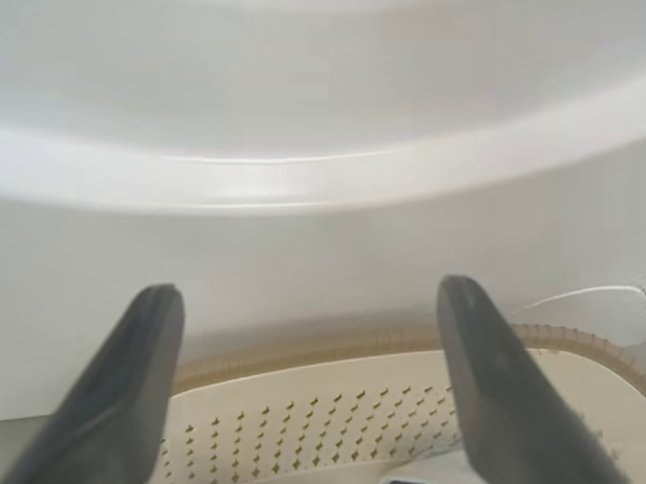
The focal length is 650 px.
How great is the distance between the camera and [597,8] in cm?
18.8

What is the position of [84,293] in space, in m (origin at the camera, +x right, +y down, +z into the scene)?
(-0.087, 0.018, 0.240)

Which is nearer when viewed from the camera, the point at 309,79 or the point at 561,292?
the point at 309,79

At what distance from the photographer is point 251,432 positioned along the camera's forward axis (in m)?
0.324

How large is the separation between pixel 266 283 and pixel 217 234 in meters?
0.042

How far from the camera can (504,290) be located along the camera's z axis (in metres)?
0.317

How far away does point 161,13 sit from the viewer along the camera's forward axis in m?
0.158

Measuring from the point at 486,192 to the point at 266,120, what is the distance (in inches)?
3.45

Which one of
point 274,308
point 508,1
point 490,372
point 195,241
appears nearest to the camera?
point 490,372

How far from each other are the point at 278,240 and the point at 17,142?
3.64 inches

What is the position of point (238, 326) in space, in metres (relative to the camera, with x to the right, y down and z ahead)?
(-0.037, 0.037, 0.292)

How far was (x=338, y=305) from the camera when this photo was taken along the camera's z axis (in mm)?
293

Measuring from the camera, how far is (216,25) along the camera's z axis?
0.166m

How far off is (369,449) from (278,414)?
0.068m

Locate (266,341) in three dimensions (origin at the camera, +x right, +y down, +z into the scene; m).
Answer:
(-0.026, 0.045, 0.310)

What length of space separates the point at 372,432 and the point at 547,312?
114 millimetres

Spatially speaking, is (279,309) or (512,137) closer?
(512,137)

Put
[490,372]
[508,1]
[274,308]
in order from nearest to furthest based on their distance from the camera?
[490,372], [508,1], [274,308]

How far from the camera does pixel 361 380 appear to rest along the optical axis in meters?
0.317

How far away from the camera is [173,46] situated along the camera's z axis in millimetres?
169

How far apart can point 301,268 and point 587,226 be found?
0.401 feet

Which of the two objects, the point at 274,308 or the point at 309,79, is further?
the point at 274,308

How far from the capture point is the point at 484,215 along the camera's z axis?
0.824 ft
